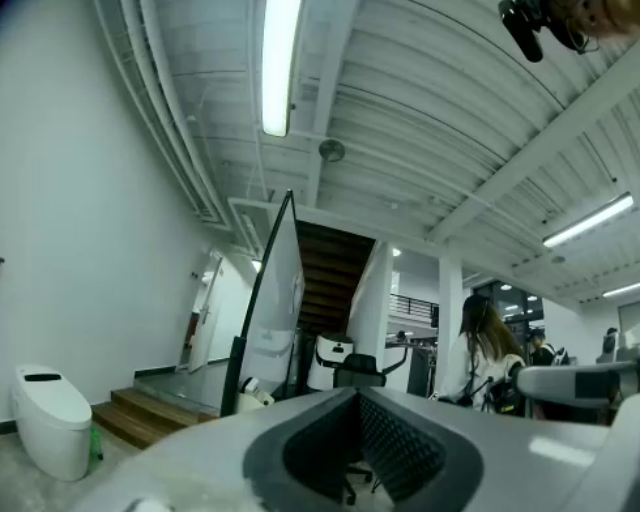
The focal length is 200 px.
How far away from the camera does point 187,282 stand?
2.736 m

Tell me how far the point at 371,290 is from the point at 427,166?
1.682m

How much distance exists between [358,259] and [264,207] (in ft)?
4.995

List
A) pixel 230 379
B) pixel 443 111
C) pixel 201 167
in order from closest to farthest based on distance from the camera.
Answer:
pixel 230 379, pixel 443 111, pixel 201 167

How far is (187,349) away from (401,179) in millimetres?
4378

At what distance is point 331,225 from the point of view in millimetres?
2485

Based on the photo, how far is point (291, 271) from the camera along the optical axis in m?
1.076

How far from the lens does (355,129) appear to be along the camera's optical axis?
5.197ft

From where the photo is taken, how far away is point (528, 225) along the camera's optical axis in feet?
5.388

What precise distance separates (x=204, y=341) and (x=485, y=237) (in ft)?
15.805

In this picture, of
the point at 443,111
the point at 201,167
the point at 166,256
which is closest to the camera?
the point at 443,111

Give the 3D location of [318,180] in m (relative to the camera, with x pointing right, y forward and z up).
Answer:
(-0.029, 1.949, 0.750)

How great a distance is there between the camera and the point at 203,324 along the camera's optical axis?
308.3 centimetres

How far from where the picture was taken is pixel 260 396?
0.519 meters

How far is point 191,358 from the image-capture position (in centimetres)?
274.4

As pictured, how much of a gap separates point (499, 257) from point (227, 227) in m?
4.281

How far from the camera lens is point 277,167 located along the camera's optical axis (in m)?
2.162

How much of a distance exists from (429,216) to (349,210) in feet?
3.269

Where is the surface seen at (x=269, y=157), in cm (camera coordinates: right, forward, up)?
(-55.0, 205.5, 106.1)

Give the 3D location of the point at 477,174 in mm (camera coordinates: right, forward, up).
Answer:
(1478, 1519, 851)

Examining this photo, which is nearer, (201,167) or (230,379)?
(230,379)

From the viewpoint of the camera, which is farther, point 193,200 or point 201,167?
point 193,200

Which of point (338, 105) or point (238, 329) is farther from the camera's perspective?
point (238, 329)
